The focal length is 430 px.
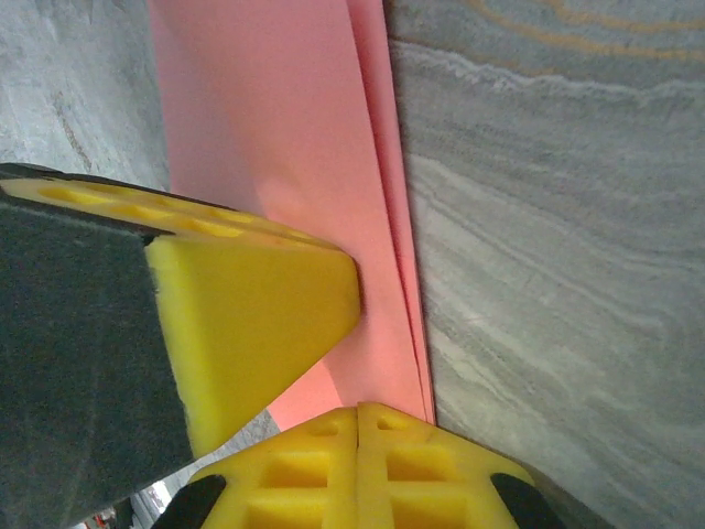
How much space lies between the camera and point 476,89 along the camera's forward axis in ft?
0.207

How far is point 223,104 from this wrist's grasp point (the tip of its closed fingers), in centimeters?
8.9

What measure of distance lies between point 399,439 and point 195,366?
0.120ft

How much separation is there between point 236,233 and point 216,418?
3.2 centimetres

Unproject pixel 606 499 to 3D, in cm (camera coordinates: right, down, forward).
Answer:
(3.6, 3.4, 6.1)

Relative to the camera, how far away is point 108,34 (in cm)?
16.3

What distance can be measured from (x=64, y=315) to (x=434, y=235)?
5.8cm

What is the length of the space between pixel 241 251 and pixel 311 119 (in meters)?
0.037

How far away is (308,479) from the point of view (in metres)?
0.073

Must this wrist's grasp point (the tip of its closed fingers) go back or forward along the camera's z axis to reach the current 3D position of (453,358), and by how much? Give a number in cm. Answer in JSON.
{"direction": "back", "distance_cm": 1.8}

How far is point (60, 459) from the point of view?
0.212 feet

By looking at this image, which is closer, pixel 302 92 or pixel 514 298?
pixel 514 298

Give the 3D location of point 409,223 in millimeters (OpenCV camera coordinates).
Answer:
(10, -7, 76)

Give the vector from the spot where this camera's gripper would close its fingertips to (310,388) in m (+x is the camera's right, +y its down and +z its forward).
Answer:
(-0.012, -0.004, 0.015)

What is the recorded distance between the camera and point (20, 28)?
0.267m

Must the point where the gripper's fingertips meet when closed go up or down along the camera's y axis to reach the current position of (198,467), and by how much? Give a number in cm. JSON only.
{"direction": "down", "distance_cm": 5.2}

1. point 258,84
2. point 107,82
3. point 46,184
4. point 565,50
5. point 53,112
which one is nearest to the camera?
point 565,50

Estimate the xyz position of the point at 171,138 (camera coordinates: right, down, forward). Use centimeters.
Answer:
(-6.0, -4.2, 14.0)

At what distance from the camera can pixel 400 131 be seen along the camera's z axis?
7.5cm

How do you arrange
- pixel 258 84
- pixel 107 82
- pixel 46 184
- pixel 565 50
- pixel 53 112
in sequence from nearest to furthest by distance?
1. pixel 565 50
2. pixel 46 184
3. pixel 258 84
4. pixel 107 82
5. pixel 53 112

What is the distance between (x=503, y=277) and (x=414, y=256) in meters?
0.017

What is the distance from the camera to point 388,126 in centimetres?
7.5

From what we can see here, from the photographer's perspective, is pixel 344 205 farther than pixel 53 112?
No

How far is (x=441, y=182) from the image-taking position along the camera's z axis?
0.071m

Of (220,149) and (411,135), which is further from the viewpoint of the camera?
(220,149)

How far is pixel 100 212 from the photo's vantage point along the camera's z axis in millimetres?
65
